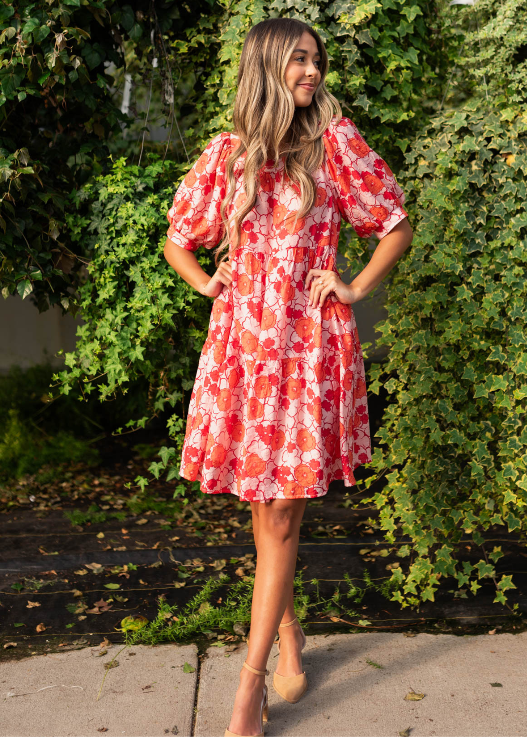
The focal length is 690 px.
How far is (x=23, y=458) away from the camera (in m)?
4.45

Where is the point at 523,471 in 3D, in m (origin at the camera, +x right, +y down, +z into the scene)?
(0.99, 0.39, 2.63)

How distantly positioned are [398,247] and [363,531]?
184cm

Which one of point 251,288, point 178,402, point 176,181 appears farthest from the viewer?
point 178,402

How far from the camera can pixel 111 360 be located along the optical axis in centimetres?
306

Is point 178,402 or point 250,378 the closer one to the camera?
point 250,378

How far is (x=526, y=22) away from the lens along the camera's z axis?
283 cm

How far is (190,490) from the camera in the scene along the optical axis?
164 inches

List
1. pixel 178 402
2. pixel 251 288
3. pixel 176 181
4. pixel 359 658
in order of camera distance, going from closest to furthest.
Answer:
pixel 251 288
pixel 359 658
pixel 176 181
pixel 178 402

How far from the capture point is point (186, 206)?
2.15m

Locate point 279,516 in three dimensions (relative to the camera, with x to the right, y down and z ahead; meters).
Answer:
(0.05, 0.44, 2.04)

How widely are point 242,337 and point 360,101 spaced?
1.38m

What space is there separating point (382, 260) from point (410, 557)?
1604 mm

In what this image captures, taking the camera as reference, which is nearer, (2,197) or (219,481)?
(219,481)

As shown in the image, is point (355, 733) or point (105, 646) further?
point (105, 646)

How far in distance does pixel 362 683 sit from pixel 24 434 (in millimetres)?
3135

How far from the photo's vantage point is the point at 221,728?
2.09 metres

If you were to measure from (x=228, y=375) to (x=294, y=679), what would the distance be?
1027mm

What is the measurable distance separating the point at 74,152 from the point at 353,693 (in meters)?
2.58

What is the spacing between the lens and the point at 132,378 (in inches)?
125

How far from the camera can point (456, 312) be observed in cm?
259

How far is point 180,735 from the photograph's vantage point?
205 centimetres

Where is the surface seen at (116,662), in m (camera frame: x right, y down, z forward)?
(-0.52, 1.04, 2.42)
